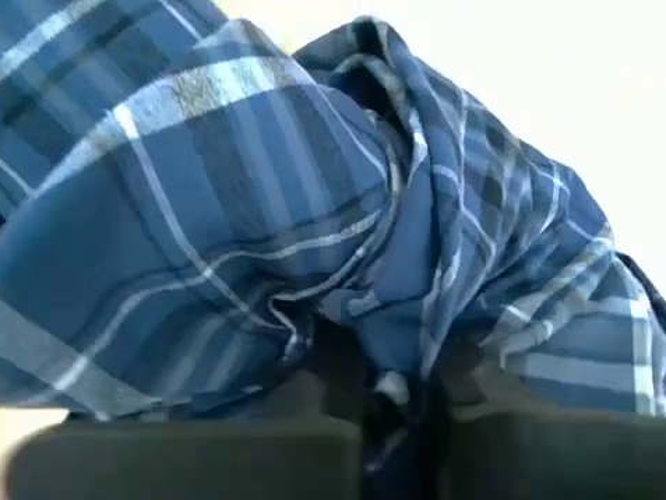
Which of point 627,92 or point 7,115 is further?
point 627,92

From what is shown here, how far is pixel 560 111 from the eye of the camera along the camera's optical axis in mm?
134

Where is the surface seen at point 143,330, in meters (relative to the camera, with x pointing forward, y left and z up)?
(0.083, 0.035, -0.015)

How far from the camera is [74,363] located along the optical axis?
0.08m

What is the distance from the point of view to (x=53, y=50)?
84mm

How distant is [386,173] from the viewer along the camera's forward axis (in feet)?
0.27

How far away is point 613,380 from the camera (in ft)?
0.35

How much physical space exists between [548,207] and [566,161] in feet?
0.16

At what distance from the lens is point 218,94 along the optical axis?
7.2 cm

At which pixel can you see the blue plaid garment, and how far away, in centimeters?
(391, 365), 8.3 centimeters

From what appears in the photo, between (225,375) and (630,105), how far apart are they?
0.14 metres

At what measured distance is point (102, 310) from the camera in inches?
3.10

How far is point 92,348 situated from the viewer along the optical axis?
8.1 cm

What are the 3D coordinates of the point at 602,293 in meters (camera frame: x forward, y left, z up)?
(0.112, -0.067, -0.011)

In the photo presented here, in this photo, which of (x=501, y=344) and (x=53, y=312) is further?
(x=501, y=344)

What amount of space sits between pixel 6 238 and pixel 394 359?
0.07m

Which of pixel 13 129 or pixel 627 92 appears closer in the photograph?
pixel 13 129

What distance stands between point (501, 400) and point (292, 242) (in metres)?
0.04
